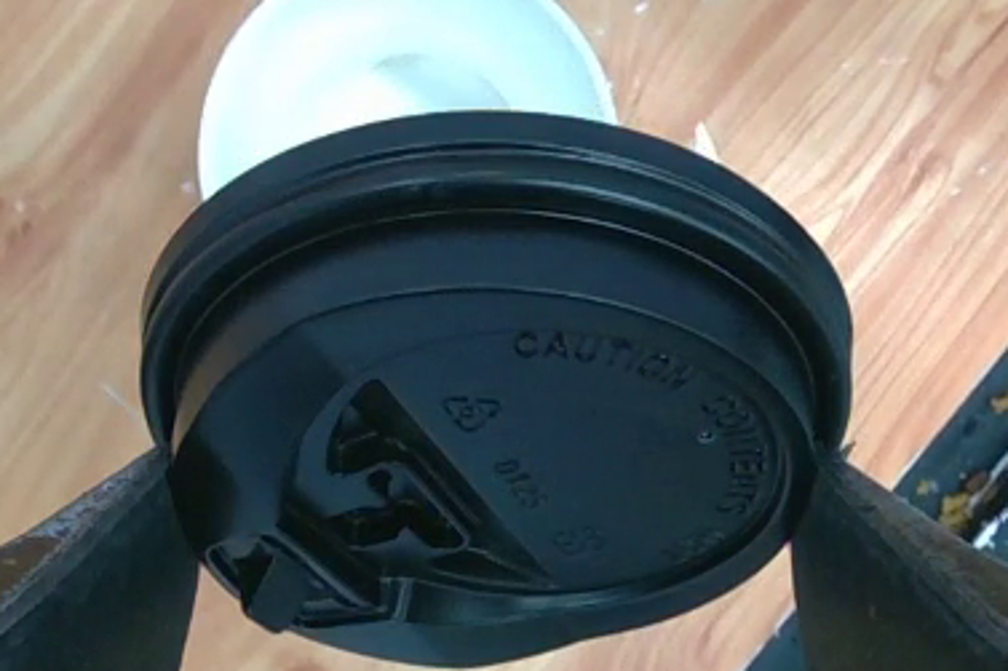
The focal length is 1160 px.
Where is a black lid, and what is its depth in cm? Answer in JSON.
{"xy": [501, 322], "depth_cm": 11.6}
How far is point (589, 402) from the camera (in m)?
0.12
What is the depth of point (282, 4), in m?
0.24
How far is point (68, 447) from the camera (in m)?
0.36
